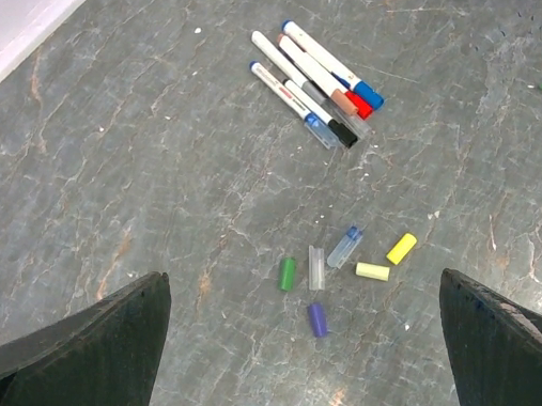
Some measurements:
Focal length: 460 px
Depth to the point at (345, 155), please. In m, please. Estimated at 0.468 metres.
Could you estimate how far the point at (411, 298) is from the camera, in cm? It's 41.7 centimetres away.
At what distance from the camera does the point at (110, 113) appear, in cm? Its depth is about 54.4 centimetres.
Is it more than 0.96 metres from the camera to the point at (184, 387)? no
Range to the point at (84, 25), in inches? Roughly 23.1 inches.
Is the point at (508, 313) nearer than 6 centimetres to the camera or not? no
